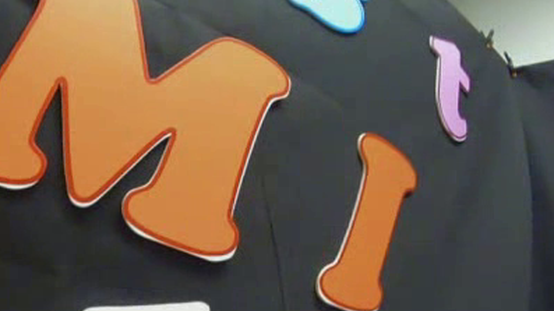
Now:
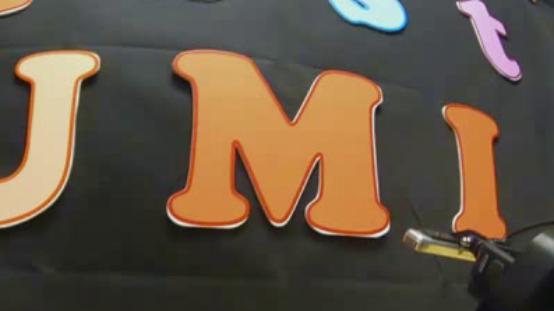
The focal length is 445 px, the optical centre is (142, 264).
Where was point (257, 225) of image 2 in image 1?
[50, 196]
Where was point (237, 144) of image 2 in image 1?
[63, 83]
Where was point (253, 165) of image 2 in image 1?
[73, 116]
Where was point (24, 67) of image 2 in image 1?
out of view
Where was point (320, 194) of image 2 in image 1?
[152, 182]
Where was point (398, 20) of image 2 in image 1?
[351, 22]
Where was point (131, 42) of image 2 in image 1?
out of view
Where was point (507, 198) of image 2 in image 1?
[395, 266]
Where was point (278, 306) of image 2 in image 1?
[39, 309]
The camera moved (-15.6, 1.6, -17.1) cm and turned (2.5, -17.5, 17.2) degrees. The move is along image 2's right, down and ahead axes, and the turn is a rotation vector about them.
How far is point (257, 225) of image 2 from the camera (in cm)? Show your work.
In image 1: (50, 196)
Lens distortion: too large to triangulate
Depth ~ 67.4 cm
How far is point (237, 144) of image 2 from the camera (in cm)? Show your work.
In image 1: (63, 83)
Lens distortion: too large to triangulate
Depth ~ 66.7 cm
